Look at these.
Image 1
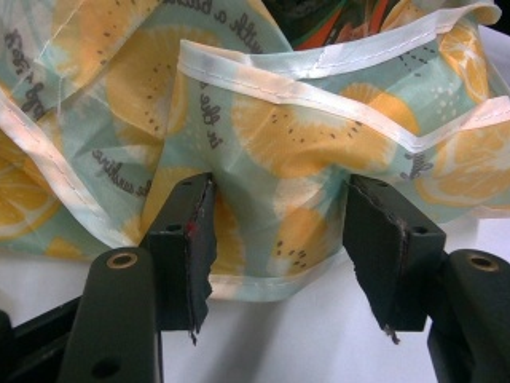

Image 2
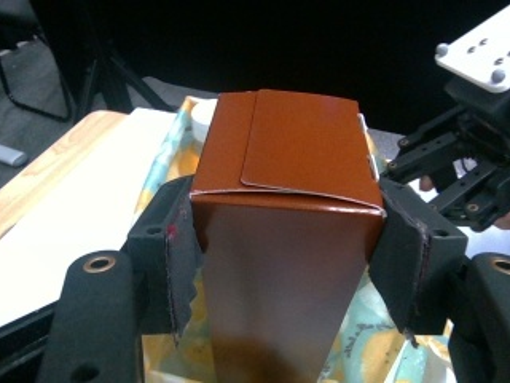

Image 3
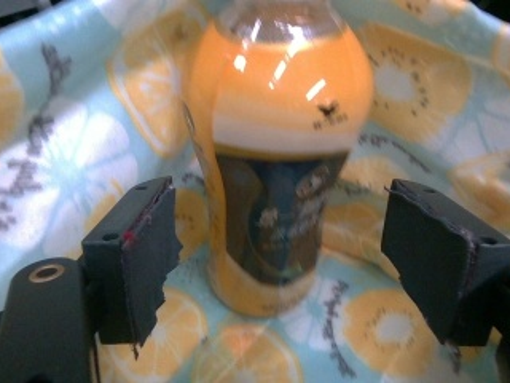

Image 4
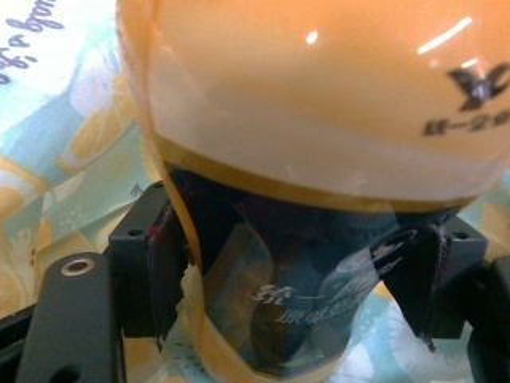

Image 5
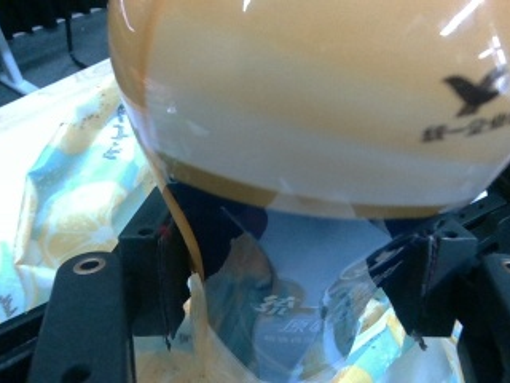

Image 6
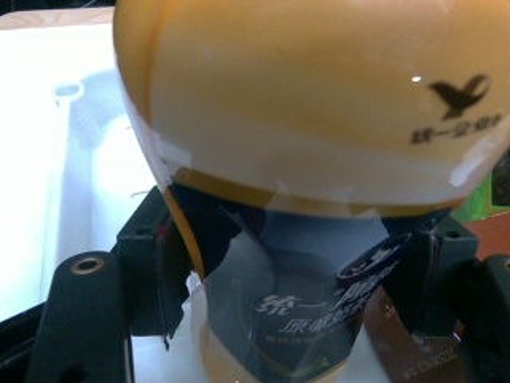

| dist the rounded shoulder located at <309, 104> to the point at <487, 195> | 153 mm. |
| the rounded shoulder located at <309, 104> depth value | 48 mm. |
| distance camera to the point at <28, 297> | 148 mm. |
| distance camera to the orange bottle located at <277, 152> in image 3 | 99 mm. |
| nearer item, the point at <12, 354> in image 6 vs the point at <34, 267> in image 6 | The point at <12, 354> in image 6. |
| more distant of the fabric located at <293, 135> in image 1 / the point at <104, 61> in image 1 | The point at <104, 61> in image 1. |
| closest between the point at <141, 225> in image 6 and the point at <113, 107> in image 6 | The point at <141, 225> in image 6. |
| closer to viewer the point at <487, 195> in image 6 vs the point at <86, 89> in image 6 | The point at <487, 195> in image 6. |
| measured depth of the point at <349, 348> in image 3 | 171 mm. |
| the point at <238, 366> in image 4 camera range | 89 mm. |
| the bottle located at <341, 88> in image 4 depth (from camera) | 47 mm. |
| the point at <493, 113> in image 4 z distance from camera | 52 mm. |
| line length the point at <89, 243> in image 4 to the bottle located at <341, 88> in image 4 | 138 mm. |
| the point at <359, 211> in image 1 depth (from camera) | 89 mm. |
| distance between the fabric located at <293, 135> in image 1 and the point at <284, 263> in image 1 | 37 mm. |
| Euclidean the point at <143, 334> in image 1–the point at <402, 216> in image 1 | 57 mm. |
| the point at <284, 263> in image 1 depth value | 99 mm. |
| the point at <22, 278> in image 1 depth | 121 mm. |
